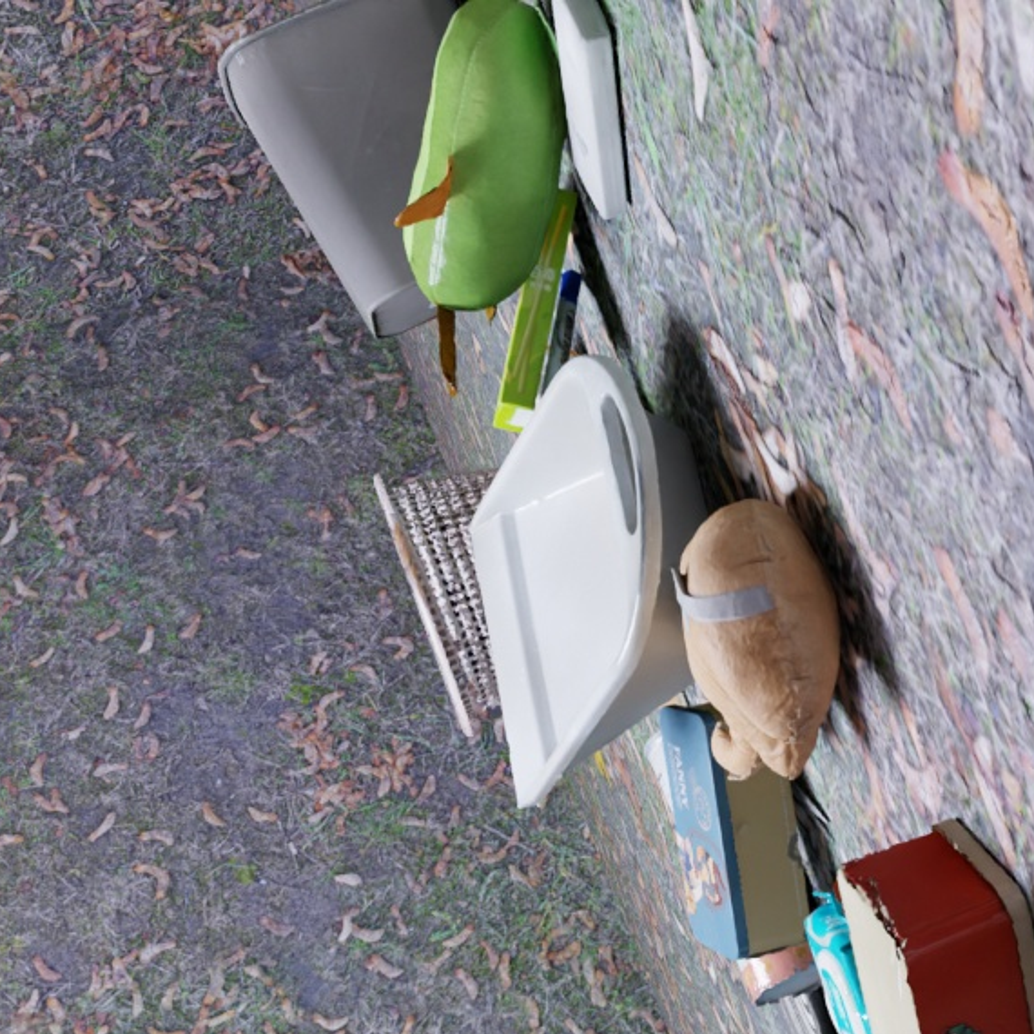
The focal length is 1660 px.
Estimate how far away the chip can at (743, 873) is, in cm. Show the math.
Edge pixels: (704, 709), (776, 1001)
Physical size across the line of sight ≈ 22.2 cm
Size in the image = √((776 - 704)² + (1001 - 709)²) = 301 px
Depth = focal length × physical size / size in the image = 1660 × 22.2 / 301 = 122.4 cm
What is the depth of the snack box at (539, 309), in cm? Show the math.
Edge pixels: (562, 188), (514, 433)
Physical size across the line of sight ≈ 17.5 cm
Size in the image = √((562 - 514)² + (433 - 188)²) = 250 px
Depth = focal length × physical size / size in the image = 1660 × 17.5 / 250 = 116.2 cm
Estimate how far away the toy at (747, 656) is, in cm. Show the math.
Edge pixels: (738, 500), (788, 779)
Physical size across the line of sight ≈ 15.4 cm
Size in the image = √((788 - 738)² + (779 - 500)²) = 283 px
Depth = focal length × physical size / size in the image = 1660 × 15.4 / 283 = 90.3 cm
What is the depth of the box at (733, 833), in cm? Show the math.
Edge pixels: (704, 708), (745, 959)
Physical size across the line of sight ≈ 17.1 cm
Size in the image = √((745 - 704)² + (959 - 708)²) = 254 px
Depth = focal length × physical size / size in the image = 1660 × 17.1 / 254 = 111.8 cm
